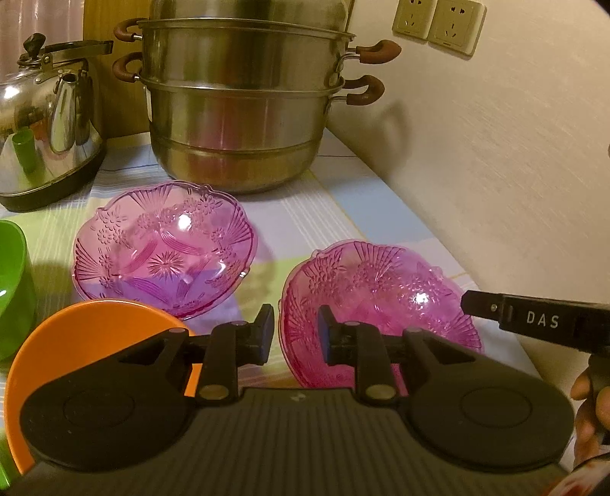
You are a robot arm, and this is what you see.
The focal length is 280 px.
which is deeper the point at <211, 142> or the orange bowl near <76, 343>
point at <211, 142>
